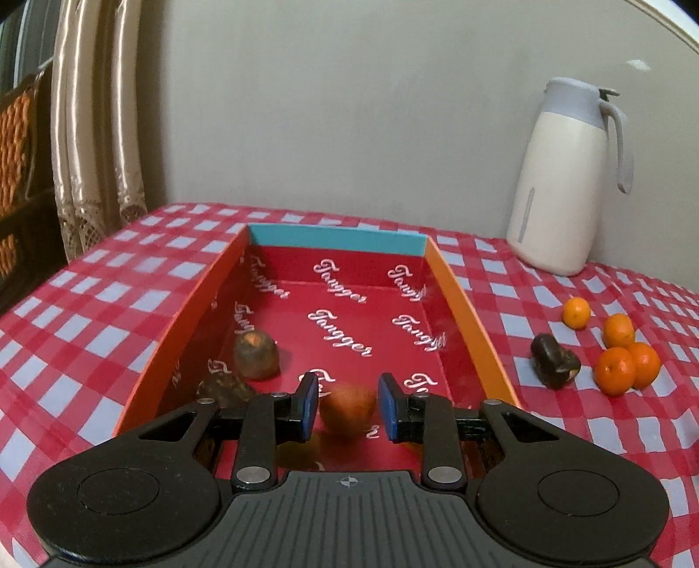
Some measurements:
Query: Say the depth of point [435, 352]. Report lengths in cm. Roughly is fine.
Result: 24 cm
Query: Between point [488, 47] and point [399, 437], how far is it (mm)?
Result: 531 mm
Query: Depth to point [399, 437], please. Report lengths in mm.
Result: 102 mm
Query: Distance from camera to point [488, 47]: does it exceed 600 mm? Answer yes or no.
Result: No
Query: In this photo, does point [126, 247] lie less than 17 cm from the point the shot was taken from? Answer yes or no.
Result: No
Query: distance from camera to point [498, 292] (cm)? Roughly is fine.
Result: 33 cm
